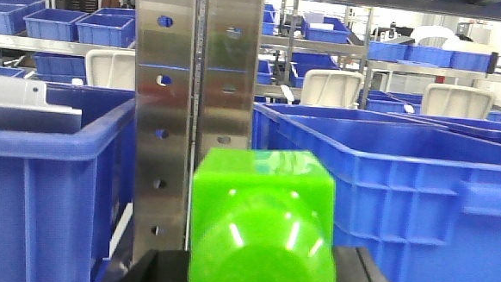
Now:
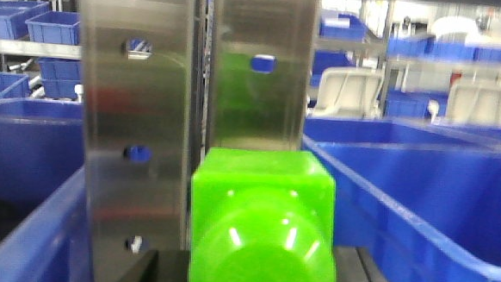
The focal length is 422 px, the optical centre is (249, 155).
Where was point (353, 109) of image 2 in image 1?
[334, 106]
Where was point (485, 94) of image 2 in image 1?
[456, 93]
